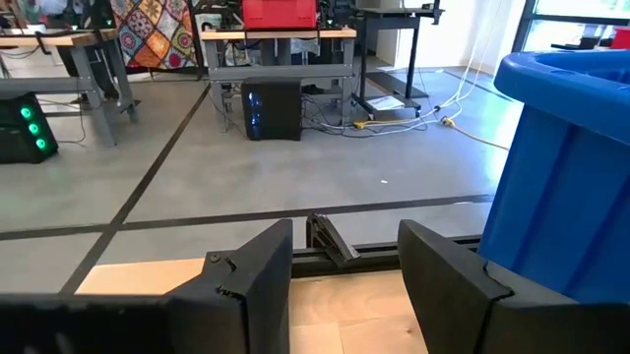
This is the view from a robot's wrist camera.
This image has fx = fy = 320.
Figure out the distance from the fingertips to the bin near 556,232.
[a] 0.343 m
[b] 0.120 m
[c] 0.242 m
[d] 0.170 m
b
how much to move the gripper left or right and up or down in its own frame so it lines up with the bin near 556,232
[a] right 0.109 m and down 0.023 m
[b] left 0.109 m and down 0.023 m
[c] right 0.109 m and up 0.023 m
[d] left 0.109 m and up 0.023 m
a
